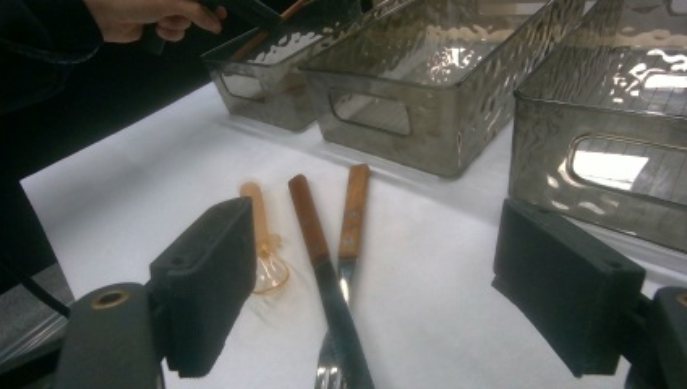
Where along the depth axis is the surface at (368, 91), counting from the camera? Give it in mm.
265
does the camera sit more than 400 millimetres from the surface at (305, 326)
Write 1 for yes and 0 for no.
0
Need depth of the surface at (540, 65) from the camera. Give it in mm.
207
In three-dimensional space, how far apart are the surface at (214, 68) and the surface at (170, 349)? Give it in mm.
407
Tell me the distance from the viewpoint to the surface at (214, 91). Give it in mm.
532
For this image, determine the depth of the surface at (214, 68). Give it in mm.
413
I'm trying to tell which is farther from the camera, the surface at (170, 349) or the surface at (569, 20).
surface at (569, 20)
